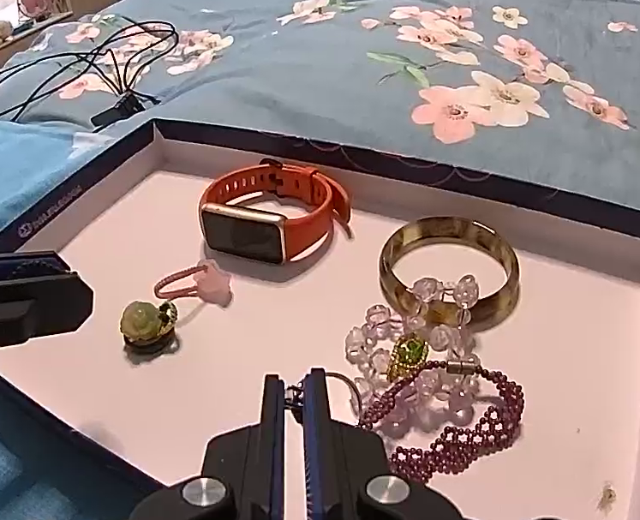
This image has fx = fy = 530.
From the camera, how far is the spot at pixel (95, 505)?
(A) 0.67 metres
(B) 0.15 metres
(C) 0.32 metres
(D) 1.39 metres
B
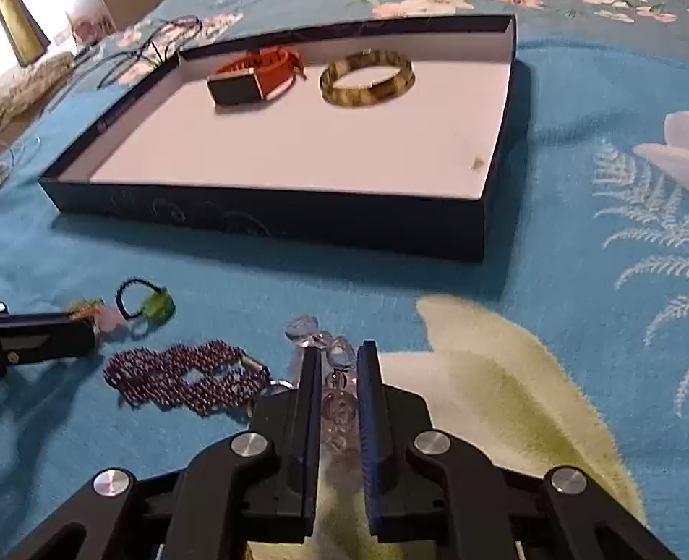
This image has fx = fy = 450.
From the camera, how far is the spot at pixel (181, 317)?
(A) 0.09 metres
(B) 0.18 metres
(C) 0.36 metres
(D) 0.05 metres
B
